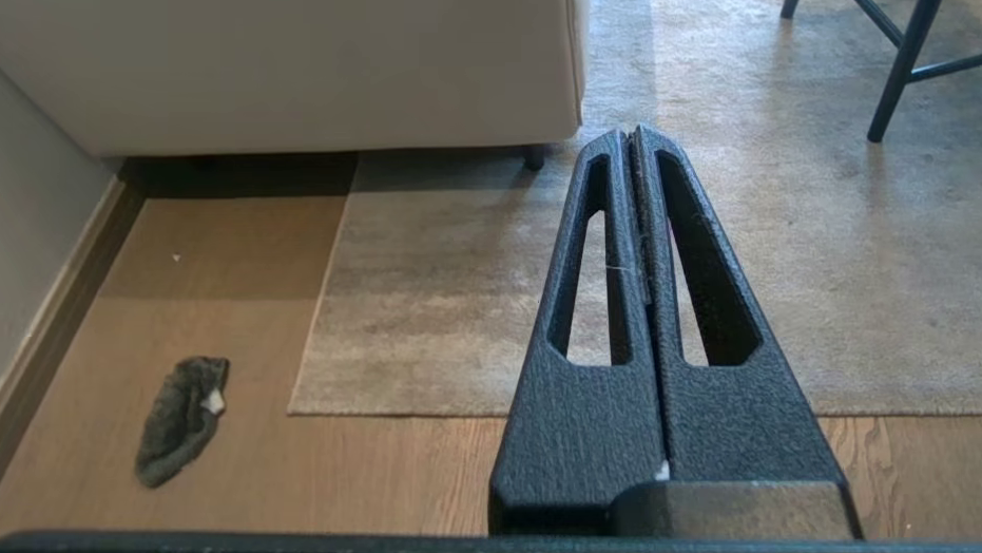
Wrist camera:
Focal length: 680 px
<question>How wide is the cloth, for grasping purposes?</question>
<answer>4.1 inches</answer>
